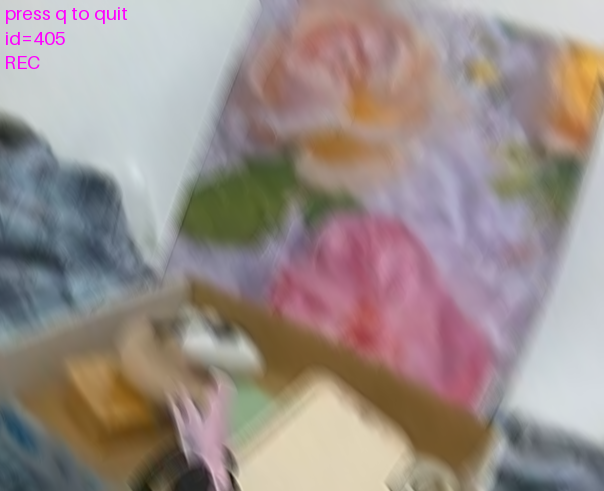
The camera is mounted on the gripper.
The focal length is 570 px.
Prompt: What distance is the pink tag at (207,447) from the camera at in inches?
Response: Approximately 4.7 in

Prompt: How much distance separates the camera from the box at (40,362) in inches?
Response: Approximately 11.7 in

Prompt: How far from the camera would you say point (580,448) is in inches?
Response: Approximately 13.5 in

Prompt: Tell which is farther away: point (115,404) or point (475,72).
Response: Point (475,72)

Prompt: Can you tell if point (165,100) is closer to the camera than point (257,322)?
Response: No

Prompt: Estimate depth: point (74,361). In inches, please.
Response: Approximately 12.7 in

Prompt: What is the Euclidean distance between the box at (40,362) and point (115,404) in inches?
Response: Approximately 2.3 in

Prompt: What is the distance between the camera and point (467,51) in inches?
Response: Approximately 16.0 in

